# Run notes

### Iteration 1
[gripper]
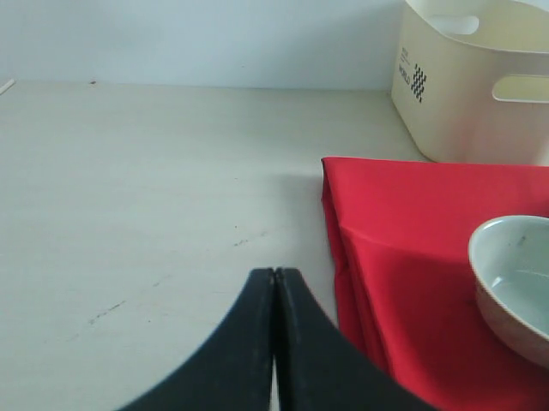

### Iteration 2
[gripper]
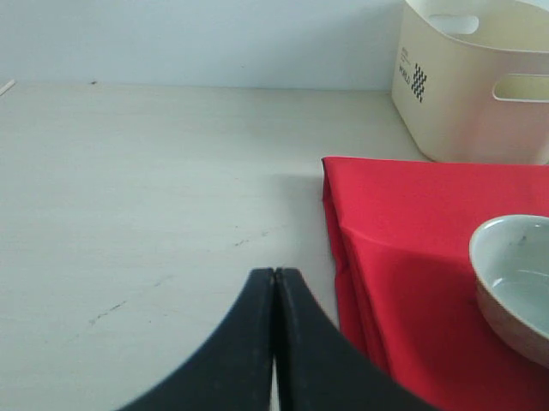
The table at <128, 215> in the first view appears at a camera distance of 0.392 metres.

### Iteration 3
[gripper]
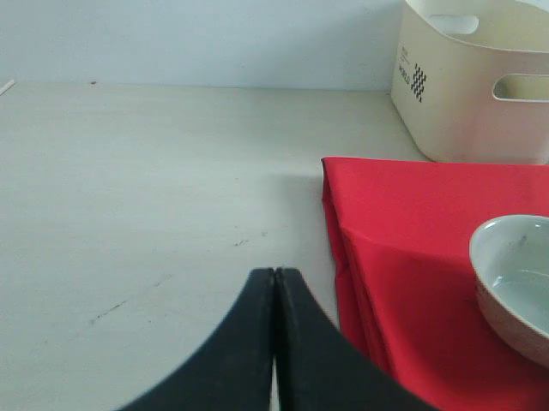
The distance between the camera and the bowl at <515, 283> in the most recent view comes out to 0.310 metres.
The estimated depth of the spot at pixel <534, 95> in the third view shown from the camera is 0.475 metres.

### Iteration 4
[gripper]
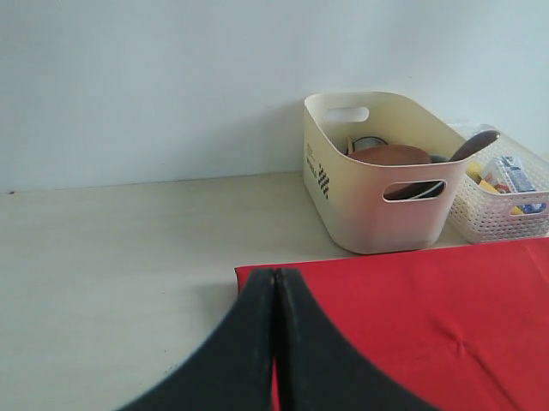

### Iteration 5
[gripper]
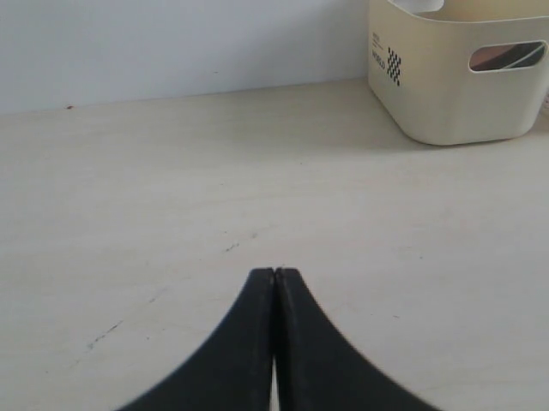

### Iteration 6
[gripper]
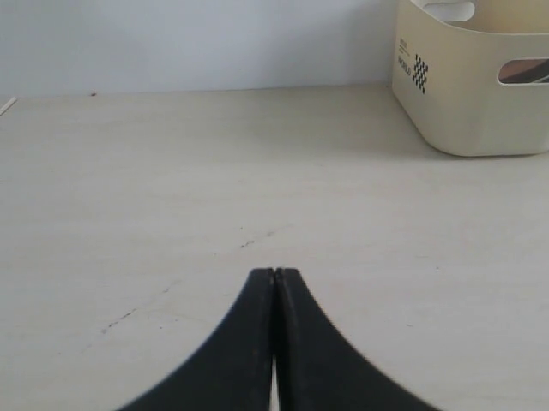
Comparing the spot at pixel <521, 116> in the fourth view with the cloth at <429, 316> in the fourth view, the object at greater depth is the spot at pixel <521, 116> in the fourth view.
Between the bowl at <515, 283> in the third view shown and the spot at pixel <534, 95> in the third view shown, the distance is 0.265 metres.
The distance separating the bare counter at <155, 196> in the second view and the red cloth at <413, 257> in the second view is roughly 0.244 metres.
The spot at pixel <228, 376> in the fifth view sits 0.067 metres from the camera.
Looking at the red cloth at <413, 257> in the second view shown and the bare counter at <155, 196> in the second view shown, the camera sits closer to the red cloth.
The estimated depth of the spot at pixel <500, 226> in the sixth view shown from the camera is 0.387 metres.
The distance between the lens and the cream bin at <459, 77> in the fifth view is 0.428 metres.
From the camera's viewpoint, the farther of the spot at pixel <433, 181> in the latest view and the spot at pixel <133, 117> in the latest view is the spot at pixel <133, 117> in the latest view.
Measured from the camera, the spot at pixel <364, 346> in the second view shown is 0.276 metres away.
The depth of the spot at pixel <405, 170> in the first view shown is 0.410 metres.
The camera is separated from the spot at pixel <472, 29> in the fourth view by 0.643 metres.
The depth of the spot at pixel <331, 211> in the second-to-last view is 0.406 metres.
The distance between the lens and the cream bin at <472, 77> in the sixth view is 0.421 metres.
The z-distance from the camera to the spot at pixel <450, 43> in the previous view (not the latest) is 0.409 metres.
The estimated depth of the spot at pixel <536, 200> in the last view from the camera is 0.416 metres.
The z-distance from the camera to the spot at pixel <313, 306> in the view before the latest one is 0.094 metres.
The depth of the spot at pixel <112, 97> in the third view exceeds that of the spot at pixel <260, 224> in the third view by 0.215 metres.
